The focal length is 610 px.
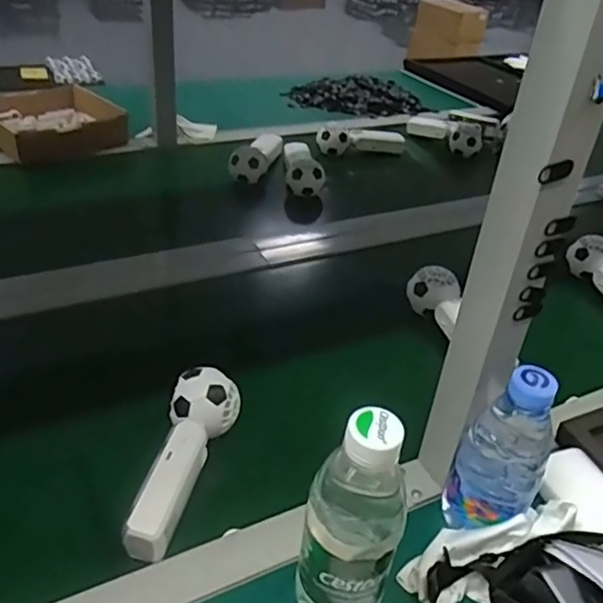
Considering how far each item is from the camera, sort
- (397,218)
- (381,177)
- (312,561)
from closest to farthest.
(312,561) < (397,218) < (381,177)

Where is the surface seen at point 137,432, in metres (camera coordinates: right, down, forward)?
(-0.173, 0.139, 0.647)

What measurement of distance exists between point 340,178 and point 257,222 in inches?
9.62

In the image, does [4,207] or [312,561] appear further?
[4,207]

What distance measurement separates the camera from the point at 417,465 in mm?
552

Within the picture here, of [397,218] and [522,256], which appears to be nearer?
[522,256]

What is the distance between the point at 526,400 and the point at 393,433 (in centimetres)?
13.7

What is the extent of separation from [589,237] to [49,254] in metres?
0.918

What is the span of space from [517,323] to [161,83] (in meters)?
0.850

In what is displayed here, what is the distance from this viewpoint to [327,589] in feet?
1.278

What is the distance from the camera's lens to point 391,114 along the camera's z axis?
1.402 metres

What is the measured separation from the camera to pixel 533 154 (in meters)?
0.373

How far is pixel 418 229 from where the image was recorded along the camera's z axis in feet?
3.293

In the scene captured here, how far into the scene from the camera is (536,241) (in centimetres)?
40.3

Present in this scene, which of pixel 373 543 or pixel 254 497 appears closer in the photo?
pixel 373 543

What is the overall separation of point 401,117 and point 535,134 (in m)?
1.056

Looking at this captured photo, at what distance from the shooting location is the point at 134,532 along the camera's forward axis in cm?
44.5

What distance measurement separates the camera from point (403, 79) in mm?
1663

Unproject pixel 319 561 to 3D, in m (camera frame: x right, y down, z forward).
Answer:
(0.012, 0.167, 0.393)

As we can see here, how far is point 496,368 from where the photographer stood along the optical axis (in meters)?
0.450

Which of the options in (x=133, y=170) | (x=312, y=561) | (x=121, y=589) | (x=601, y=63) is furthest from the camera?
(x=133, y=170)

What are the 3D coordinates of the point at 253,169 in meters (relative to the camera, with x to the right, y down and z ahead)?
(-0.079, -0.219, 1.014)

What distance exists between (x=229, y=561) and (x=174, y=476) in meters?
0.080
